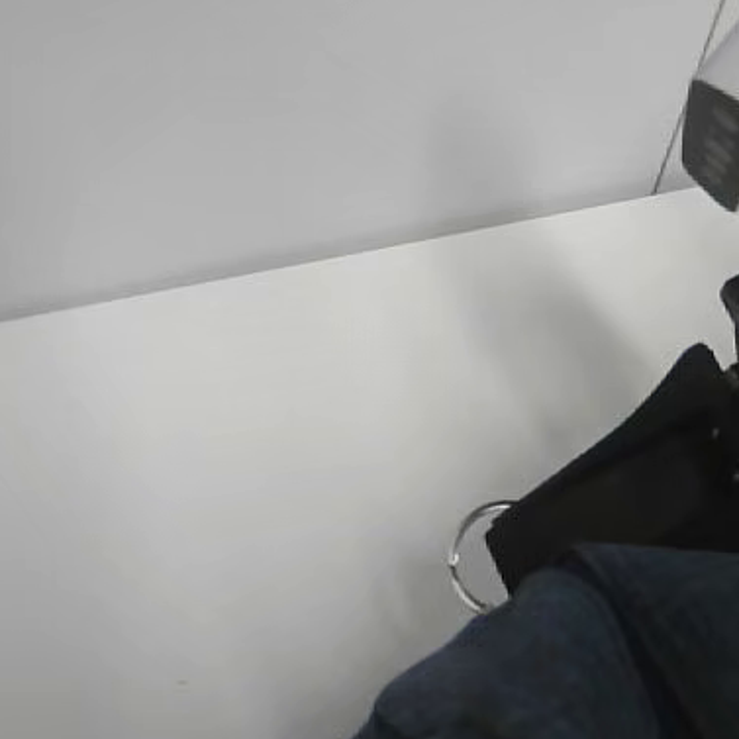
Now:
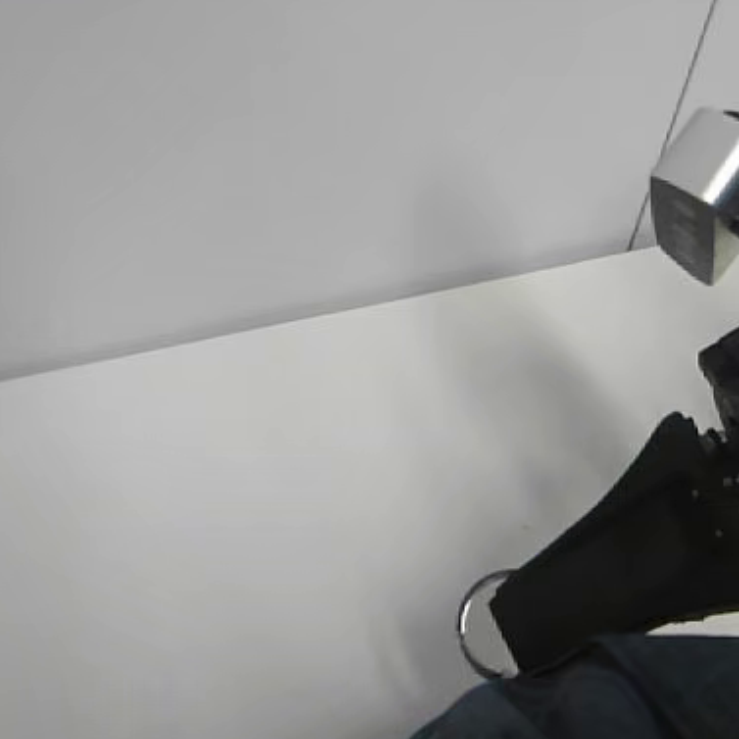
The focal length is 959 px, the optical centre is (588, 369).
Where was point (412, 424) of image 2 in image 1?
[427, 370]
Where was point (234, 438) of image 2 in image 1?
[242, 382]
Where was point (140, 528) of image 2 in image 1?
[145, 473]
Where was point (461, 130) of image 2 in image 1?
[479, 60]
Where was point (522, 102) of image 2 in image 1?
[543, 32]
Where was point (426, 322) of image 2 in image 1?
[441, 265]
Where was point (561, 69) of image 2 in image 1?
out of view
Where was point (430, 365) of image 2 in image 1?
[445, 310]
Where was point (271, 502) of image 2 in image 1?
[281, 449]
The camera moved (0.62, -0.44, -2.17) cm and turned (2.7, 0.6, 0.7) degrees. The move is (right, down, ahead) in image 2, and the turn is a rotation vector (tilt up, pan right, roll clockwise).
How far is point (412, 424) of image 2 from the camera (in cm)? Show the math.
Match in image 1: (427, 370)
Lens distortion: small
Corrected for the turn = (427, 370) rotated by (-2.7, -0.6, -0.7) degrees = (417, 417)
Disparity in y = 417 − 424 = -7 px, too small to triangulate
Depth by eye ≈ 53.5 cm
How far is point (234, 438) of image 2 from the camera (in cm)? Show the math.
Match in image 1: (242, 382)
Lens distortion: small
Corrected for the turn = (242, 382) rotated by (-2.7, -0.6, -0.7) degrees = (230, 432)
Disparity in y = 432 − 438 = -6 px, too small to triangulate
Depth by eye ≈ 50.4 cm
